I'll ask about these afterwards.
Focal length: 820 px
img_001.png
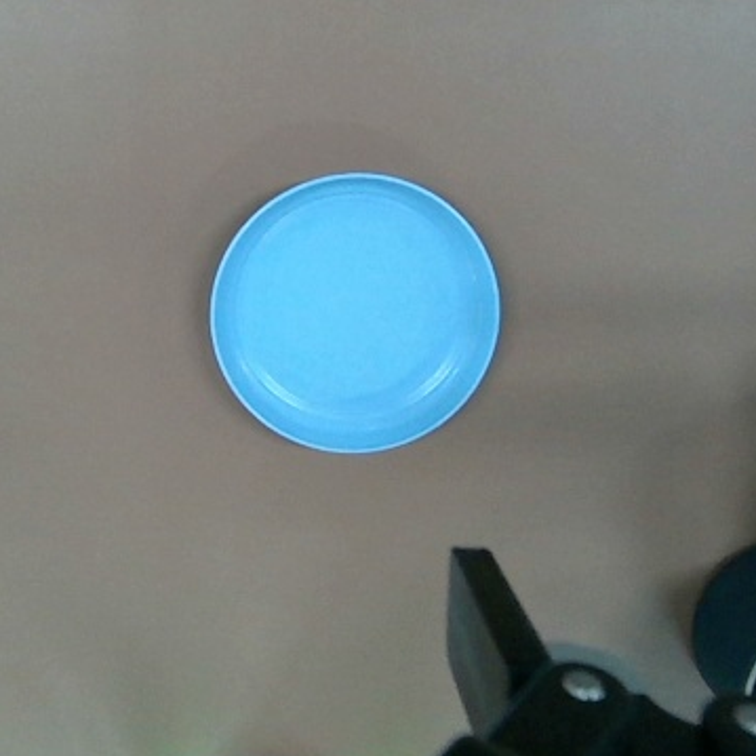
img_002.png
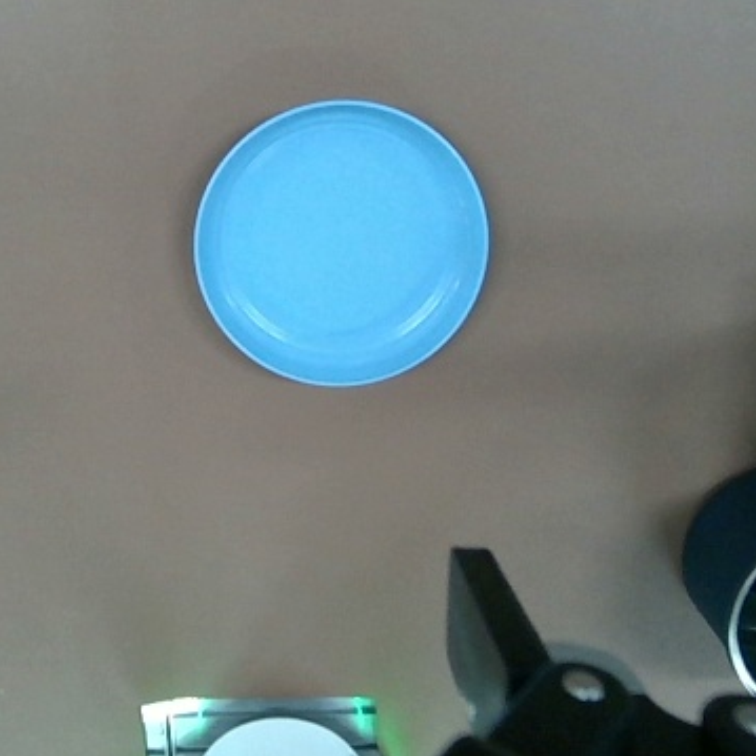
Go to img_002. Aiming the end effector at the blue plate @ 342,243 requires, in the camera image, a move up.
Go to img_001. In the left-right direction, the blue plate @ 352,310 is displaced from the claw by 73 mm right.
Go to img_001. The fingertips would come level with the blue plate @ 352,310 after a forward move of 417 mm.
